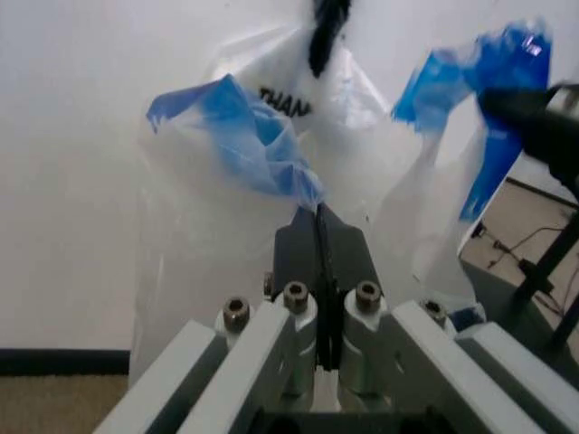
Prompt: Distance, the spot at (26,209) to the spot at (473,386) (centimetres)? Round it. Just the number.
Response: 52

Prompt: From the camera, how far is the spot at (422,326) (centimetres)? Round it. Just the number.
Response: 7

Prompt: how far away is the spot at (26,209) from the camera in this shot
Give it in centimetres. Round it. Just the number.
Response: 40

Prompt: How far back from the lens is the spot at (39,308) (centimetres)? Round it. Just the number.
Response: 48

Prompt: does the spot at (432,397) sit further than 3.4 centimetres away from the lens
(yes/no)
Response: Yes.

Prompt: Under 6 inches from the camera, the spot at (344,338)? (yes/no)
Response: Yes.

